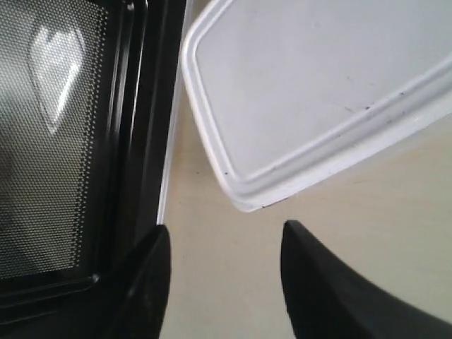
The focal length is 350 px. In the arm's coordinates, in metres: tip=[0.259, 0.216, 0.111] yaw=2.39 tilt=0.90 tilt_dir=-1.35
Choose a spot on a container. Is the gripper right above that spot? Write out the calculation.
Container: pixel (311, 92)
Spot straight below the gripper: (374, 229)
Gap right in the image ≈ -0.005 m
Gap up in the image ≈ 0.072 m
Image right, in the arm's axes = (cos(yaw), sin(yaw)) = (cos(2.39), sin(2.39)) = (-0.731, 0.683)
Image up, in the arm's axes = (-sin(yaw), cos(yaw)) = (-0.683, -0.731)
Move = gap right * image right + gap up * image up = -0.005 * (-0.731, 0.683) + 0.072 * (-0.683, -0.731) = (-0.046, -0.056) m
Goal = tip + move = (0.259, 0.216) + (-0.046, -0.056) = (0.213, 0.160) m
Length of the move = sqrt((-0.046)^2 + (-0.056)^2) = 0.072 m
Lined up (within 0.02 m)? 0.072 >= 0.02, so no
